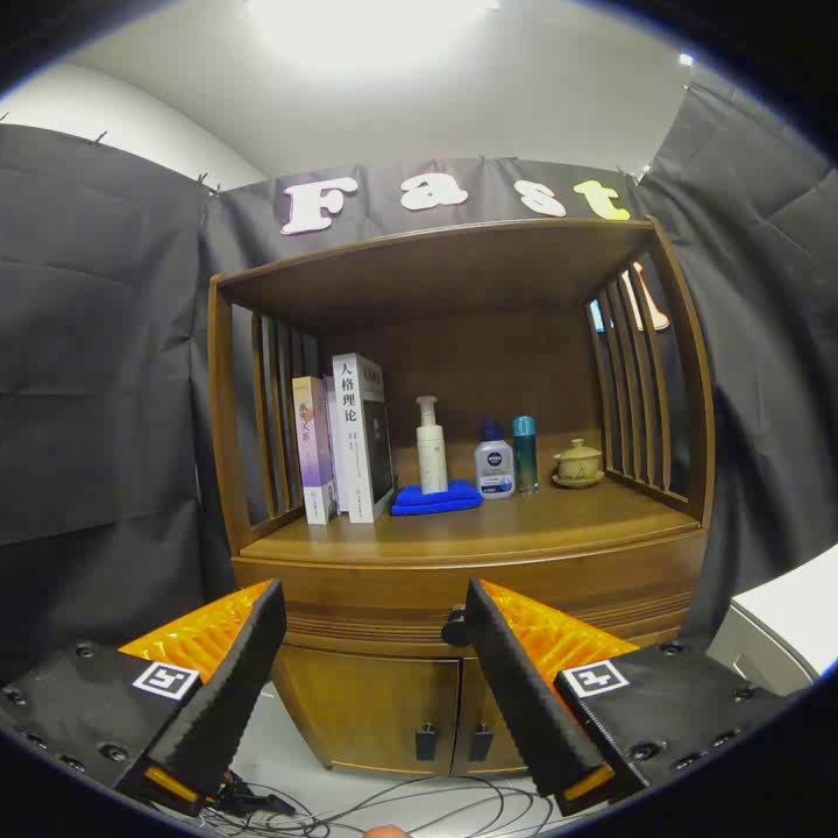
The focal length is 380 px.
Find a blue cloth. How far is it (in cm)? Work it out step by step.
Location: (459, 498)
Edges: (394, 503), (478, 492)
Apparent span = sqrt((478 - 394)^2 + (503 - 492)^2) = 85 px
Physical span ≈ 12.7 cm
Depth = focal length * physical span / apparent span = 380 * 12.7 / 85 = 56.8 cm
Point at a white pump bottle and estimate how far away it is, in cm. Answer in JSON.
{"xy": [427, 434], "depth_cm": 61.2}
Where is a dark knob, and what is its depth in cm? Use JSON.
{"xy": [453, 632], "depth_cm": 31.5}
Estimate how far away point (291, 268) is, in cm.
41.7
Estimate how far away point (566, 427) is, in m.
0.665
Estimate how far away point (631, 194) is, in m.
0.968
